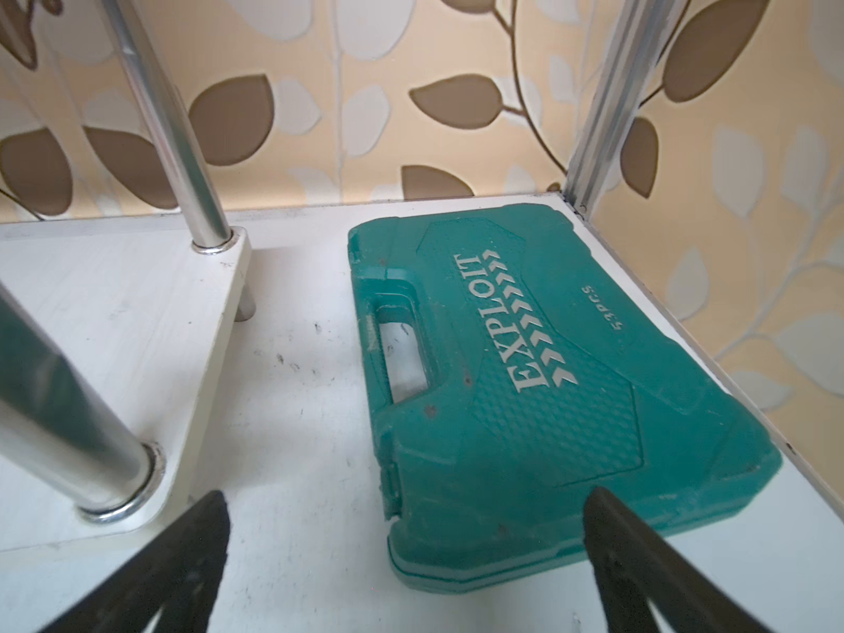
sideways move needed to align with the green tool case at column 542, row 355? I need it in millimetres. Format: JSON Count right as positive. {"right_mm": 79}
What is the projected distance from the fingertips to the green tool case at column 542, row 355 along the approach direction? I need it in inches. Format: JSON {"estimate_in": 4.2}
